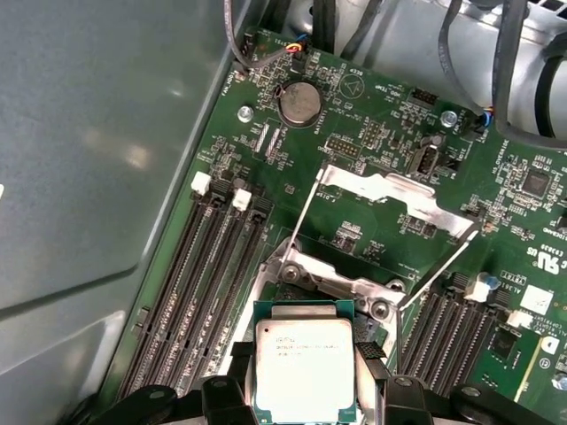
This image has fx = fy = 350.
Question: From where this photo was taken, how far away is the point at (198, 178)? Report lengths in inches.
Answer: 6.2 in.

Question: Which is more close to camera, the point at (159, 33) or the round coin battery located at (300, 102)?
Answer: The point at (159, 33) is nearer.

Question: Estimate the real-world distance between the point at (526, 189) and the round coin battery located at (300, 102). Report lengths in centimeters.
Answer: Estimated: 11.9 cm.

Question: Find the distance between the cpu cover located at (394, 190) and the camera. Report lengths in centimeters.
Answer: 12.4 cm from the camera.

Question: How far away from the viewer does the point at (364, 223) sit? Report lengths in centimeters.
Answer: Roughly 17.4 cm from the viewpoint.

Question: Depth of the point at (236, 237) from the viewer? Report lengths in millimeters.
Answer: I'd estimate 173 mm.

